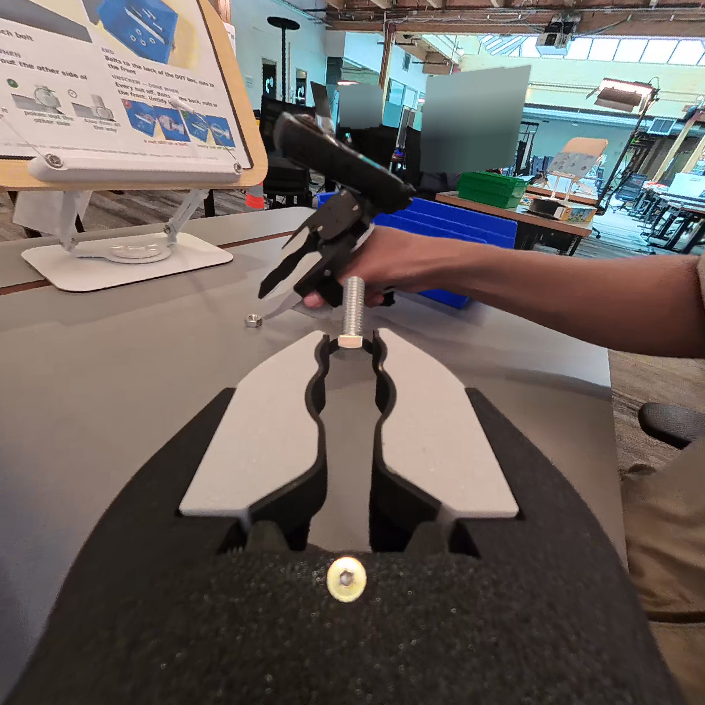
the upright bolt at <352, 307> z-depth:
0.140 m
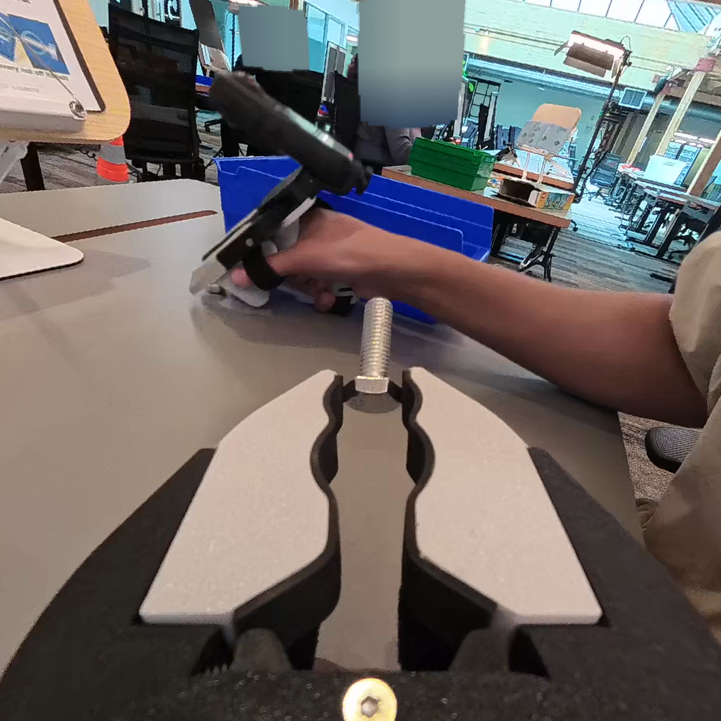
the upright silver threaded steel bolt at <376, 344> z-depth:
0.140 m
